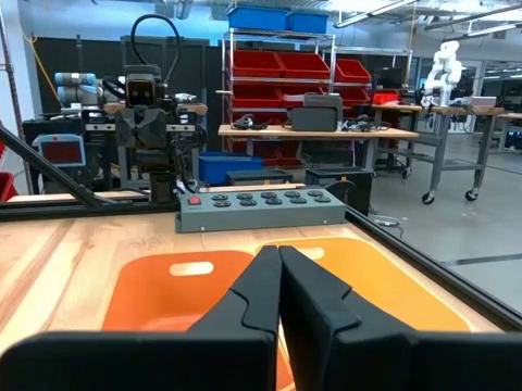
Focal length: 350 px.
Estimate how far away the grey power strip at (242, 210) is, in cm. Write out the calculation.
True size ≈ 31.5 cm
Edge pixels: (177, 214), (345, 205)
Size in the image = sqrt((345 - 177)^2 + (214 - 205)^2) = 168 px
Distance = focal length * true size / size in the image = 350 * 31.5 / 168 = 65.6 cm
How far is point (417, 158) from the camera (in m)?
3.809
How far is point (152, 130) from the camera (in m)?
0.542
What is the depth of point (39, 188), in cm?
244.6
